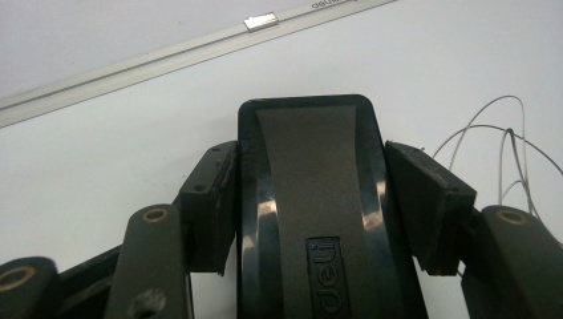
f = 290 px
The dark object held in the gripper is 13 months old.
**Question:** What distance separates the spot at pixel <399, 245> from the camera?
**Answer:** 3.0 inches

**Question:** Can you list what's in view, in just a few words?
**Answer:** Dark deli-branded block, black gripper fingers, thin wire, pale strip with metal clip

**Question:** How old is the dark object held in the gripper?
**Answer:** It is 13 months old.

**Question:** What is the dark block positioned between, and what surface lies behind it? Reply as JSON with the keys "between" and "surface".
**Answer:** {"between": "two black gripper fingers", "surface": "white surface"}

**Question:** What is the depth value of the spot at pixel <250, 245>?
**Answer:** 2.9 inches

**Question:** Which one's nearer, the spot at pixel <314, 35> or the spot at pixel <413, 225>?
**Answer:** the spot at pixel <413, 225>

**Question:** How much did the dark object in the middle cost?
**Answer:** I can't tell its price from the photo.

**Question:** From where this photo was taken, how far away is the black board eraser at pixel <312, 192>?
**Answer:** 3.2 inches

